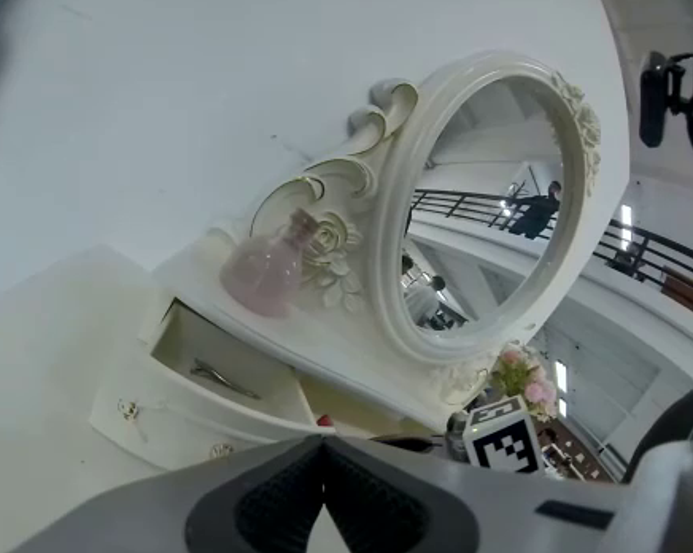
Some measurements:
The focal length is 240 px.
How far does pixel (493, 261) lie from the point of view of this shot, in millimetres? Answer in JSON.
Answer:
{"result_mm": 3139}
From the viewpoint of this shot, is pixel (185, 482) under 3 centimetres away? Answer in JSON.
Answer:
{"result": false}
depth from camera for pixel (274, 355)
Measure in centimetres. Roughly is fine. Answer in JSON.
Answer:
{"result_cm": 20}
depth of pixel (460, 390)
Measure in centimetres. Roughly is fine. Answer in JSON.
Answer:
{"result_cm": 53}
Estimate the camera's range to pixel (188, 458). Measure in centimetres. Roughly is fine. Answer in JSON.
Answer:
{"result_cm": 10}
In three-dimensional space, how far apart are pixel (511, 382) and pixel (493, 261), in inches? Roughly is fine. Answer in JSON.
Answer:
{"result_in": 122}
